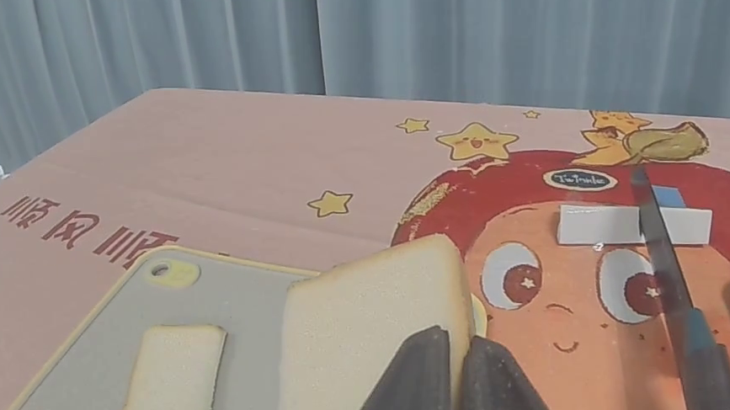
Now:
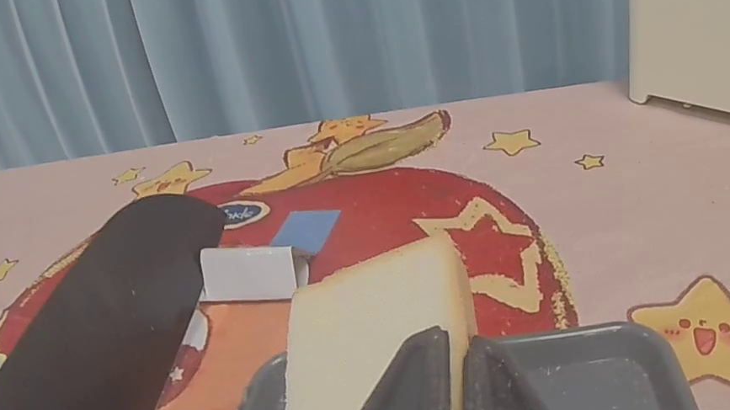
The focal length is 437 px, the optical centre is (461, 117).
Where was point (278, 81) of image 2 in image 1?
[437, 51]
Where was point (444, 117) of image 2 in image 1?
[695, 128]
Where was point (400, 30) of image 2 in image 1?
[566, 28]
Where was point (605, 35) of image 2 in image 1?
out of view
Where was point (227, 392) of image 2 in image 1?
[700, 301]
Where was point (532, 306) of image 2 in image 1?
out of view
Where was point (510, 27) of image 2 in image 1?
[661, 45]
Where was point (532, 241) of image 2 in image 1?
out of view
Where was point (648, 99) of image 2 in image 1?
out of view
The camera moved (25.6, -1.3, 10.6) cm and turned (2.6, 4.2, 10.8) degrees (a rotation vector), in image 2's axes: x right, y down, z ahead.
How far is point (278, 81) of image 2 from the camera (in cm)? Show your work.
Same point in image 1: (437, 51)
Lens distortion: too large to triangulate
Estimated depth ≈ 95.1 cm
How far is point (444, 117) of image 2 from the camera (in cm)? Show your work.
Same point in image 1: (695, 128)
Lens distortion: too large to triangulate
Estimated depth ≈ 39.1 cm
